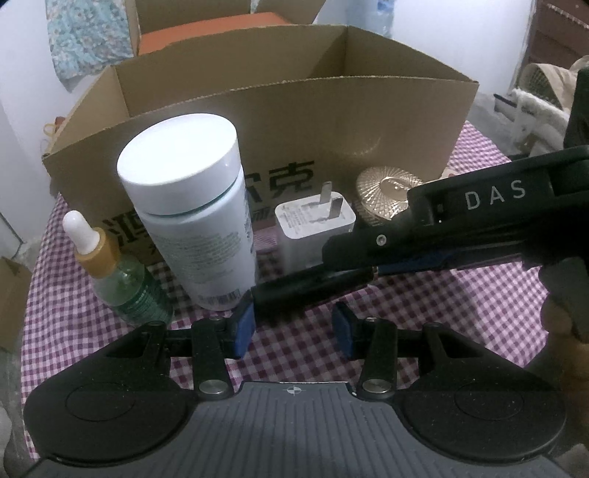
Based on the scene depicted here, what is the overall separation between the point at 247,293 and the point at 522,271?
0.764 ft

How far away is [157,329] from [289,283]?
0.083 metres

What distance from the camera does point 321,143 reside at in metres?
0.162

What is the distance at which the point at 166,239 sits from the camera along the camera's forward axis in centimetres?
10.8

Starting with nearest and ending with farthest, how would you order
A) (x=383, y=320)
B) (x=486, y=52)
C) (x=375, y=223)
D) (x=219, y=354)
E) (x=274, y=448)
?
(x=274, y=448) < (x=219, y=354) < (x=383, y=320) < (x=375, y=223) < (x=486, y=52)

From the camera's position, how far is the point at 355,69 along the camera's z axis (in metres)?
0.309

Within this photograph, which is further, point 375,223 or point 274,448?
point 375,223

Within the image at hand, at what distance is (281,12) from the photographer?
0.618 meters

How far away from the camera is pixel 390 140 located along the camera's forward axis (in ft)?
0.596

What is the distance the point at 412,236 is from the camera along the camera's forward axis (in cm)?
10.4

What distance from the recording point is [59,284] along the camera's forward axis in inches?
6.62

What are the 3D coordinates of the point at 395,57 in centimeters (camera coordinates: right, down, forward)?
(10.8, -20.2, 23.7)

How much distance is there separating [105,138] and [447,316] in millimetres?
228

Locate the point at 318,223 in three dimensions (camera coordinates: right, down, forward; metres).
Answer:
(0.012, -0.011, 0.152)

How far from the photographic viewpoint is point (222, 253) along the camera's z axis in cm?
12.4

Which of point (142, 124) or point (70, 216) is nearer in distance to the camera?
point (70, 216)

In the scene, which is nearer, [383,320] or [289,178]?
[383,320]

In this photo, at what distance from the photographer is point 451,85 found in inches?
6.15

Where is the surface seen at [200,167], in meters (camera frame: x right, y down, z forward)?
(-0.032, -0.026, 0.088)

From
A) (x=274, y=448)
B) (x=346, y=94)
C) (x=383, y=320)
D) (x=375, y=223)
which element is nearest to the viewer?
(x=274, y=448)

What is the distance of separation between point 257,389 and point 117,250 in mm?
97

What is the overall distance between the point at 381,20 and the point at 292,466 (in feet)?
5.074

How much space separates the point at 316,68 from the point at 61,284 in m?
0.381
